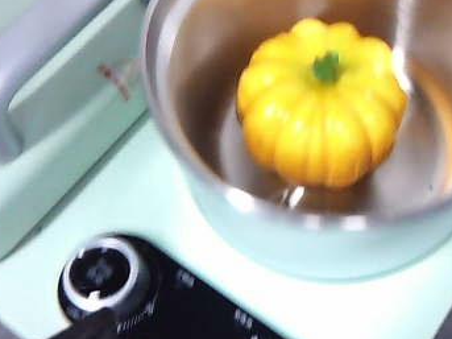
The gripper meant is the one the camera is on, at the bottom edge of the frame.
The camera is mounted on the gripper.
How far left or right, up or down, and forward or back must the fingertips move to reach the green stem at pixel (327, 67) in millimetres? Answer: right by 8 mm, up by 25 mm, forward by 157 mm
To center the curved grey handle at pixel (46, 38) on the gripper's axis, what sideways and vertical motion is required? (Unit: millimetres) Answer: left by 111 mm, up by 38 mm
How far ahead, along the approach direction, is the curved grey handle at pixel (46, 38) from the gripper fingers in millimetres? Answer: approx. 154 mm
